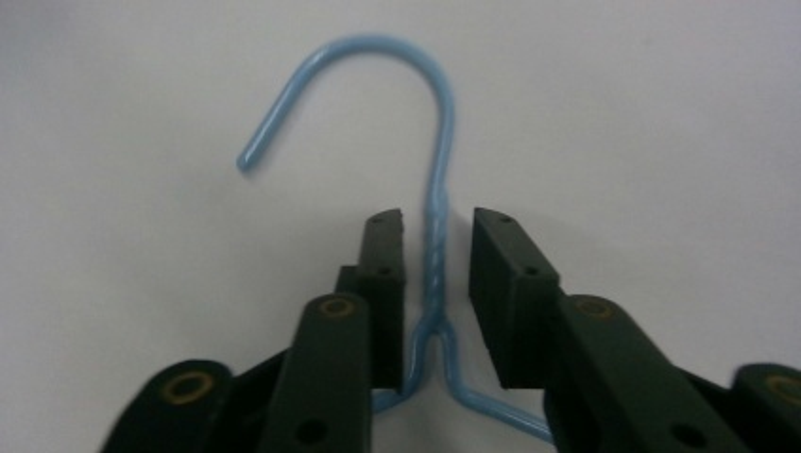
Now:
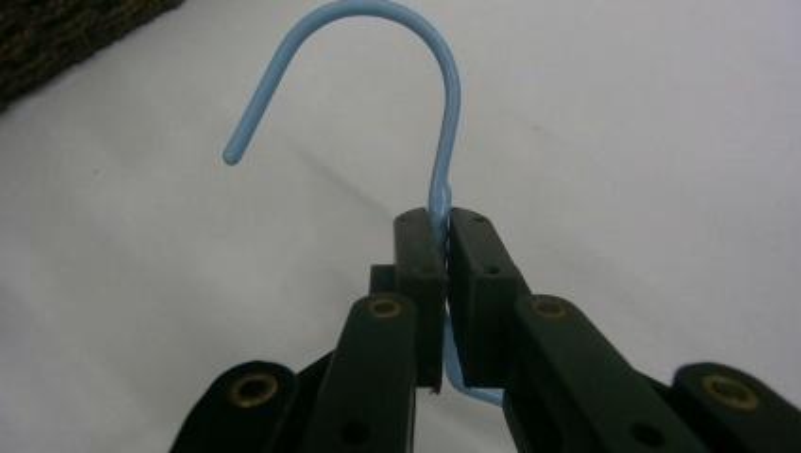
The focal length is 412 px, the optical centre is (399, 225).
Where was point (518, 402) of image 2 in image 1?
on the gripper
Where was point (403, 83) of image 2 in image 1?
out of view
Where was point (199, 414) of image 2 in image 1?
on the gripper
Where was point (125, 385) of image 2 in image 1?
[22, 388]
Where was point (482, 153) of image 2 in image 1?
[549, 78]
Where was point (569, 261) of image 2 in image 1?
[664, 257]
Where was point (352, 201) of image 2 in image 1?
[345, 141]
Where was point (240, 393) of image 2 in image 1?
on the gripper
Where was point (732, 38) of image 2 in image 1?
out of view
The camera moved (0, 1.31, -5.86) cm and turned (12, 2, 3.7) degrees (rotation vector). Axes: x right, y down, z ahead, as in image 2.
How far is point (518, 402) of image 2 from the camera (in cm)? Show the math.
Same point in image 1: it moves with the camera, so can't triangulate
Depth by eye ≈ 7.2 cm
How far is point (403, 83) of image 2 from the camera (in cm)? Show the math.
Same point in image 1: out of view, so can't triangulate
Depth by eye ≈ 20.2 cm
